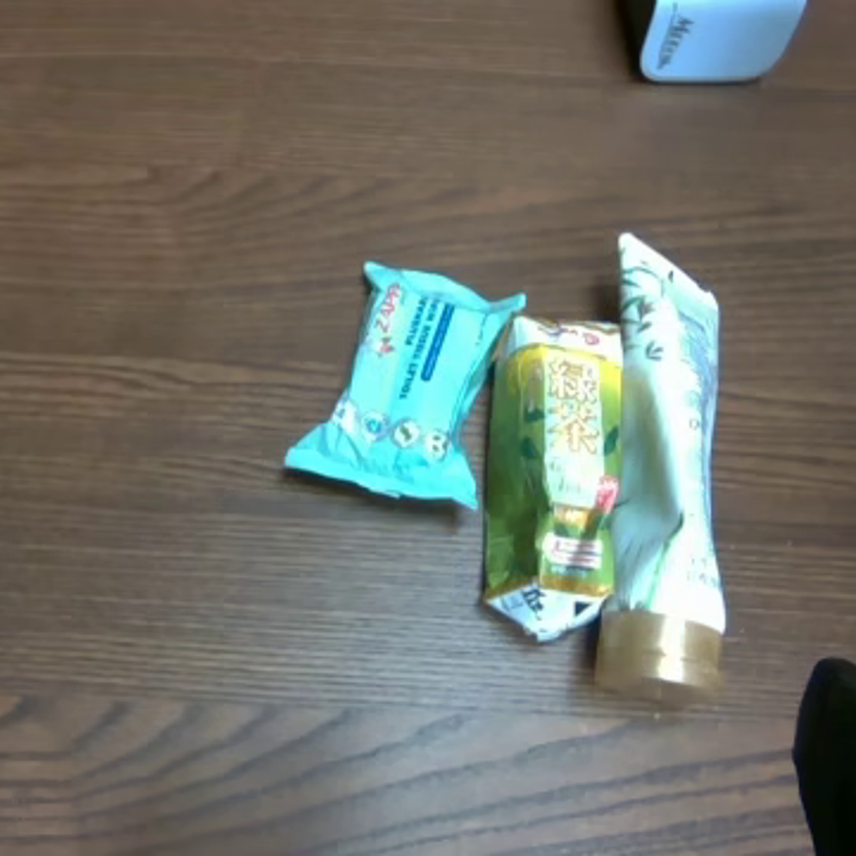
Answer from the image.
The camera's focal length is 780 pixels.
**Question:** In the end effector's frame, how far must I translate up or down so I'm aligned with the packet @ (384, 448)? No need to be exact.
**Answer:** Down 3in.

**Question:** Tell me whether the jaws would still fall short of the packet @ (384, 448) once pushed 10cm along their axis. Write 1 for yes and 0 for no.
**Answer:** 1

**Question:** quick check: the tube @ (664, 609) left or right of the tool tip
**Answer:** Right.

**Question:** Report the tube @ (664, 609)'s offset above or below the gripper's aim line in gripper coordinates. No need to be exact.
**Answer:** Down 5in.

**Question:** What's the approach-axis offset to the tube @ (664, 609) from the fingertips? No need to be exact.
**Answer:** 7in.

